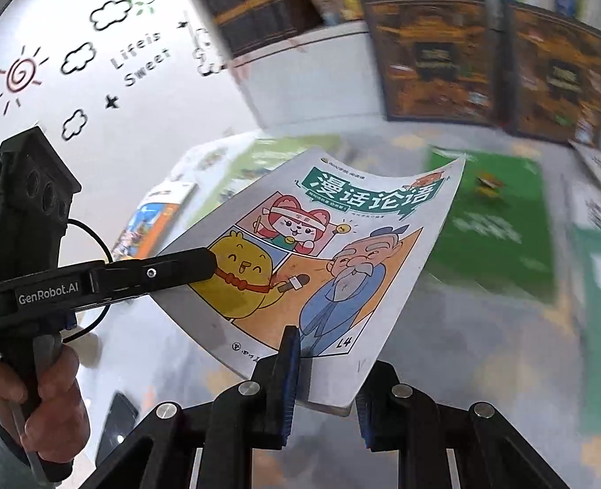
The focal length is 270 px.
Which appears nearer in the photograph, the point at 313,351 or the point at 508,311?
the point at 313,351

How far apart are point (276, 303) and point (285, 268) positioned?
0.024 metres

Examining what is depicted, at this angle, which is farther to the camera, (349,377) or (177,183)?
(177,183)

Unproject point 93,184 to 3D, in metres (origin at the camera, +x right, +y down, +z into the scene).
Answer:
(-1.080, -0.336, 1.099)

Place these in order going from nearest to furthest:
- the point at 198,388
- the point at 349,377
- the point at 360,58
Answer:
the point at 349,377, the point at 198,388, the point at 360,58

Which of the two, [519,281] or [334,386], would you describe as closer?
[334,386]

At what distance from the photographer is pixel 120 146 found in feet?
3.933

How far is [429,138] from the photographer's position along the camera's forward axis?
368mm

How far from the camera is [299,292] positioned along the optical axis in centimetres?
14.7

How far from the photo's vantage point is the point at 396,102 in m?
0.396

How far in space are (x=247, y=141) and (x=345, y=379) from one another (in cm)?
58.4

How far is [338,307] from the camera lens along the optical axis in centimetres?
12.5

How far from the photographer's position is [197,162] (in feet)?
2.049

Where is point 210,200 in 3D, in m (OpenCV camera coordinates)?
(-0.134, -0.067, 0.389)

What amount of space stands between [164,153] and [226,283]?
5.390 ft

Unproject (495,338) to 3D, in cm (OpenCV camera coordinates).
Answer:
(16.3, 7.7, 17.6)

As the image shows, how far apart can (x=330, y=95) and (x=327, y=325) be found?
0.479 m

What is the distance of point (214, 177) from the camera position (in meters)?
0.531

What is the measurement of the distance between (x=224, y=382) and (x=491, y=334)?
25.9 cm

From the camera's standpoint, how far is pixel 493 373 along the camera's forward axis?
161 millimetres

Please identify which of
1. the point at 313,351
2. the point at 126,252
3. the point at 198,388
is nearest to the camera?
the point at 313,351

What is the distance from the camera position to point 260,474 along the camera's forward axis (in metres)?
0.176

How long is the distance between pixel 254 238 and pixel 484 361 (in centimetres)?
20.4
